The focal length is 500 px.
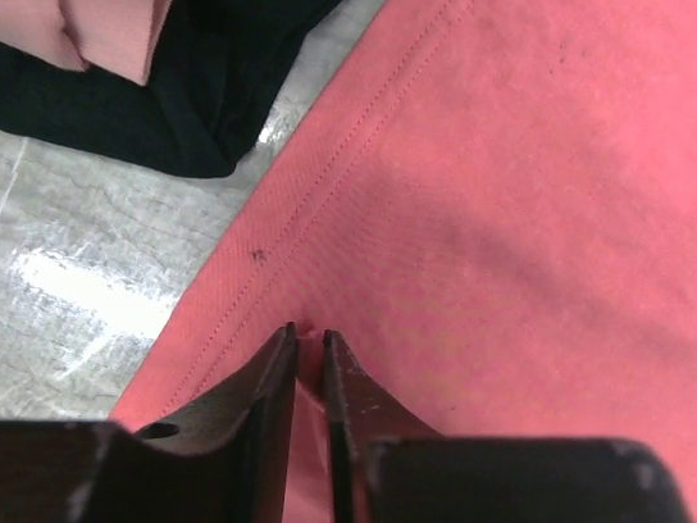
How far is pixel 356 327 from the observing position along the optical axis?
6.56 inches

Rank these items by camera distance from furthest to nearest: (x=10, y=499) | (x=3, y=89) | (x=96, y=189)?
(x=96, y=189), (x=3, y=89), (x=10, y=499)

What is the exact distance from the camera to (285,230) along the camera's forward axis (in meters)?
0.159

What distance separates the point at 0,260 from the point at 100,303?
0.103 feet

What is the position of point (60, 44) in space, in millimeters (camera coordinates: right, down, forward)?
(-56, -43, 97)

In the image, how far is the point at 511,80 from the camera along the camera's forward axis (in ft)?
0.535

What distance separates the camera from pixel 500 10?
159 mm

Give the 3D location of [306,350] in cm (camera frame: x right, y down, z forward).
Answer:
(-1.4, 2.9, 16.1)

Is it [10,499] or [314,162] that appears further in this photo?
[314,162]

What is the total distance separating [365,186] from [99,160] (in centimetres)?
8.1

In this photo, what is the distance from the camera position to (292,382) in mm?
144

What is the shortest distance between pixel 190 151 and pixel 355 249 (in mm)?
63

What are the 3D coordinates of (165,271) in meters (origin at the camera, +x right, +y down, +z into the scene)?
(-0.057, 0.003, 0.155)

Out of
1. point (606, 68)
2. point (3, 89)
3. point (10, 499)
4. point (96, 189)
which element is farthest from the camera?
point (606, 68)

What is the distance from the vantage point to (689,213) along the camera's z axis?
18.1cm

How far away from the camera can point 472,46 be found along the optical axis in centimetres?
15.9

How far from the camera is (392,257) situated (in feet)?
0.543

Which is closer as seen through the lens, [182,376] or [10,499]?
[10,499]

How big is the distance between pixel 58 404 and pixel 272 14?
0.135 metres

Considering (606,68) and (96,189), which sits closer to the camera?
(96,189)

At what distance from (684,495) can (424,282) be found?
143mm

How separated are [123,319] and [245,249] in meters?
0.045

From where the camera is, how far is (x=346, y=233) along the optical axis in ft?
0.531
